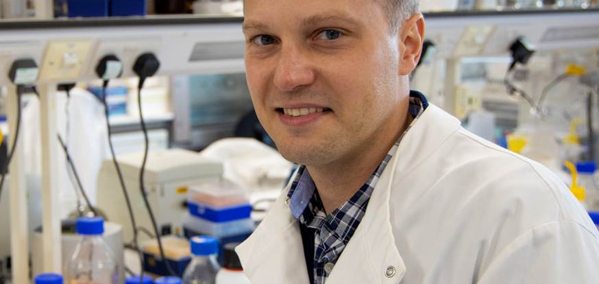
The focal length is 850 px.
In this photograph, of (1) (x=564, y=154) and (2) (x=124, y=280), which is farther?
(1) (x=564, y=154)

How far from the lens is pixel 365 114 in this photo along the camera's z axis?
1.23 meters

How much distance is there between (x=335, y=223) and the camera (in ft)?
4.49

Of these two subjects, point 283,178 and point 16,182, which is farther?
point 283,178

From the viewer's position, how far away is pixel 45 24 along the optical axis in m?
1.81

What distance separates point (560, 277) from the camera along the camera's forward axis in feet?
3.50

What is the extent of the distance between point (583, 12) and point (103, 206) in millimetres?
1718

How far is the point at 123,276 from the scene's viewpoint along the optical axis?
208cm

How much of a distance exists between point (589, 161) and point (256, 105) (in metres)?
2.44

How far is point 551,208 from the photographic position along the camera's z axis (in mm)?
1123

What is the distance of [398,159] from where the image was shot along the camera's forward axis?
128cm

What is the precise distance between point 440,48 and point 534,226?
5.42 ft

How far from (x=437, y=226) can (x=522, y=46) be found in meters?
1.78

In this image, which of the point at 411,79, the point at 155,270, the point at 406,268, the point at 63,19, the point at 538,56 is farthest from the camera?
the point at 538,56

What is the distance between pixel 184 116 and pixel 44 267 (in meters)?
3.65

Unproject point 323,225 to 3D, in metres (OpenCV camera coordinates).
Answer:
(0.04, 0.14, 1.39)

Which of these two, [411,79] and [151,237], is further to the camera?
[411,79]

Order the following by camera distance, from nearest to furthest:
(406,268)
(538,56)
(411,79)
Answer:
(406,268), (411,79), (538,56)

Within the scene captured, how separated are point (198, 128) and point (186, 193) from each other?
138 inches

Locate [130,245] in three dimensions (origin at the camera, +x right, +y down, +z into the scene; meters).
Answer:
(-0.51, 0.31, 2.53)

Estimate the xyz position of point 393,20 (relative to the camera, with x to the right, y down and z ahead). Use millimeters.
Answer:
(136, -177, 1250)

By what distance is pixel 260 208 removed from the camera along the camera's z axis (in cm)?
294

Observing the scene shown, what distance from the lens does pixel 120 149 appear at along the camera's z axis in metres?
5.03
